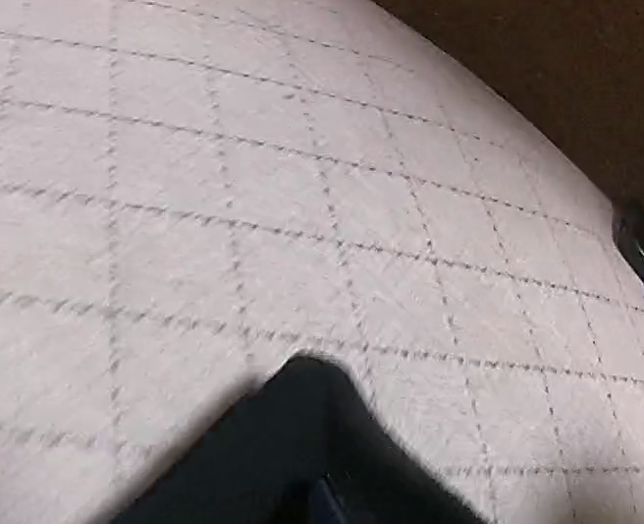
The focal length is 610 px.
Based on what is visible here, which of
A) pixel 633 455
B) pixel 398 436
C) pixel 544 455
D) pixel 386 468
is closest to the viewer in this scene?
pixel 386 468

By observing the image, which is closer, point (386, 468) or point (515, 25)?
point (386, 468)

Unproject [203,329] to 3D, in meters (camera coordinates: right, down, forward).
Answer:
(-0.032, 0.018, 0.161)

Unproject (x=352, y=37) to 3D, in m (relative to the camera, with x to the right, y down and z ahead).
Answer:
(0.021, -0.114, 0.297)

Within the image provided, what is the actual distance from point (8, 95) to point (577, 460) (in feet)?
0.783

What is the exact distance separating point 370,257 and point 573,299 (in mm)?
111

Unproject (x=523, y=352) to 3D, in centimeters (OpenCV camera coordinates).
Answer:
(7.8, 3.1, 21.9)

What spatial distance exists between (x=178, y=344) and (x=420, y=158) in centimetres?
14.6

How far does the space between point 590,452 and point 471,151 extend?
143 mm

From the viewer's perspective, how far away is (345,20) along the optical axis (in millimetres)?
307

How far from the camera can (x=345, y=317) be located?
18.6 centimetres

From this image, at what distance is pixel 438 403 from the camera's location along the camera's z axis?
7.31 inches

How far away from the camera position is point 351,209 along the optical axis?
8.53 inches

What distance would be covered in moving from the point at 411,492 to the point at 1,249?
12.6 centimetres

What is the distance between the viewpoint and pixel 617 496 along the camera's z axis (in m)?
0.205

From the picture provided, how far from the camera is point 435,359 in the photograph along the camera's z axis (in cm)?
19.5

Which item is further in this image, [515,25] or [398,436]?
[515,25]

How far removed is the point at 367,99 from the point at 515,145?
0.096 metres

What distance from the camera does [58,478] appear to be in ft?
0.396

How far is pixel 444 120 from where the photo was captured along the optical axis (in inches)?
11.33

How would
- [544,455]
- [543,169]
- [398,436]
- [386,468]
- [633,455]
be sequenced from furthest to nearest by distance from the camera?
1. [543,169]
2. [633,455]
3. [544,455]
4. [398,436]
5. [386,468]

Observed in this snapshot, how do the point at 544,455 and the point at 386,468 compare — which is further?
the point at 544,455

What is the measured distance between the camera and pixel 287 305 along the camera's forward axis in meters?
0.179
